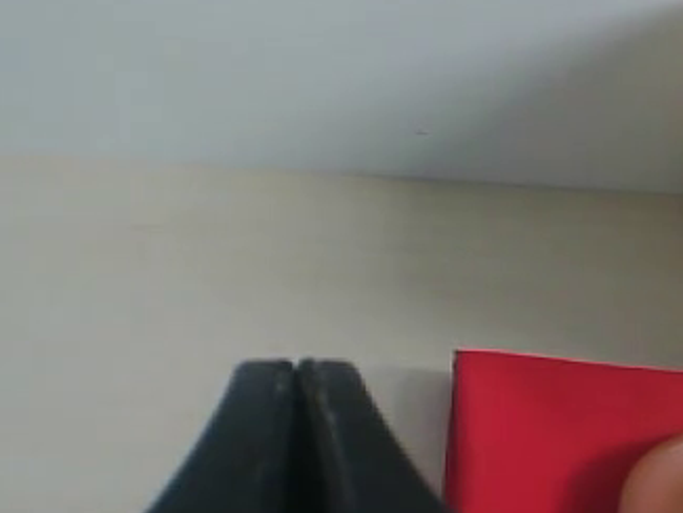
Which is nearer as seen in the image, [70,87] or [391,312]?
[391,312]

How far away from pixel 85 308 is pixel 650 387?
287 millimetres

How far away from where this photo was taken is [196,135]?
0.71 metres

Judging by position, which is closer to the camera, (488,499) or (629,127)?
(488,499)

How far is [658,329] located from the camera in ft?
1.83

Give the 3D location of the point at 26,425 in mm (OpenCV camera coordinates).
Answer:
(-141, 75, 468)

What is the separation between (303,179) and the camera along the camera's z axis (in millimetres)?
708

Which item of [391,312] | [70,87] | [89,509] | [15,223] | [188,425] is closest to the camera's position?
[89,509]

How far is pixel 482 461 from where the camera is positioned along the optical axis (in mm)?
441

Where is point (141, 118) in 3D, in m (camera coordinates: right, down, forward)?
(-0.140, -0.096, 0.712)

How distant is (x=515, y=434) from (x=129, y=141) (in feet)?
1.25

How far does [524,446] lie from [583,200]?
27.9 centimetres

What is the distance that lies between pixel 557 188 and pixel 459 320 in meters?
0.19

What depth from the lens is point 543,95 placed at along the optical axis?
672 millimetres

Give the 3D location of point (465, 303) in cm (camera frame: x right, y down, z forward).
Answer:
(6.7, 2.5, 57.2)

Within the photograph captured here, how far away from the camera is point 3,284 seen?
572 millimetres

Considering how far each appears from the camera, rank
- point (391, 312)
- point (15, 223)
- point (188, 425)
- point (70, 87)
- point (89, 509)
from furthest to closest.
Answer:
1. point (70, 87)
2. point (15, 223)
3. point (391, 312)
4. point (188, 425)
5. point (89, 509)

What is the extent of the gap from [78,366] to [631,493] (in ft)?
0.85

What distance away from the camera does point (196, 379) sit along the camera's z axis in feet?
1.64

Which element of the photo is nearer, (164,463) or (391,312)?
(164,463)

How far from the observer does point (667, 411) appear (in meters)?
0.48

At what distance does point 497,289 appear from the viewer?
586 millimetres

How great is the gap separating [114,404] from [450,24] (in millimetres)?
329
